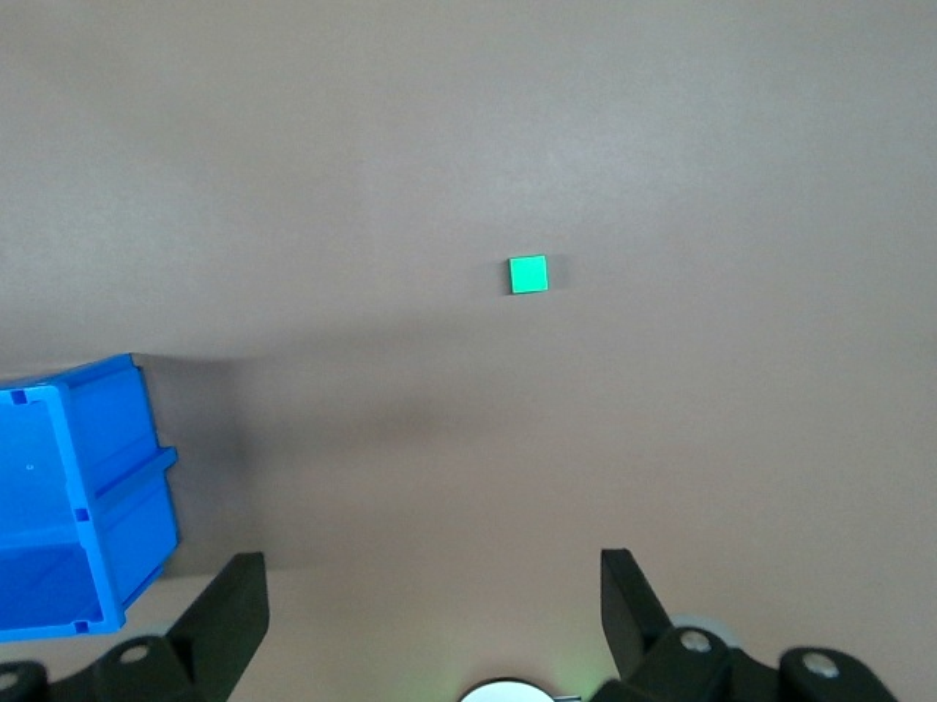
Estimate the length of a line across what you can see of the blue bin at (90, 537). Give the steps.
Actual size ≈ 25.8 cm
Edges: (88, 366), (88, 632)
Size in the image = 632 - 366 = 266 px
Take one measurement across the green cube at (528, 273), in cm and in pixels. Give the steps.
Actual size ≈ 3.7 cm
Edges: (510, 276), (546, 272)
Size in the image = √((546 - 510)² + (276 - 272)²) = 36 px
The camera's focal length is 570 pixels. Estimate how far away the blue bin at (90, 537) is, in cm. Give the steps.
Depth = focal length × actual size / size in the image = 570 × 25.8 / 266 = 55.3 cm
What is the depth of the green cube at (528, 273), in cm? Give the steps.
Depth = focal length × actual size / size in the image = 570 × 3.7 / 36 = 58.6 cm
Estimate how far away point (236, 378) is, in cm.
64.7
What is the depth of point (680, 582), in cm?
68.3
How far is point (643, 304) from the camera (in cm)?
61.5
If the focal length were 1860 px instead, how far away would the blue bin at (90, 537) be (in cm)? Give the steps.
Depth = focal length × actual size / size in the image = 1860 × 25.8 / 266 = 180.4 cm
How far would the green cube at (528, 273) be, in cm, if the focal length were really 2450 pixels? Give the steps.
Depth = focal length × actual size / size in the image = 2450 × 3.7 / 36 = 251.8 cm
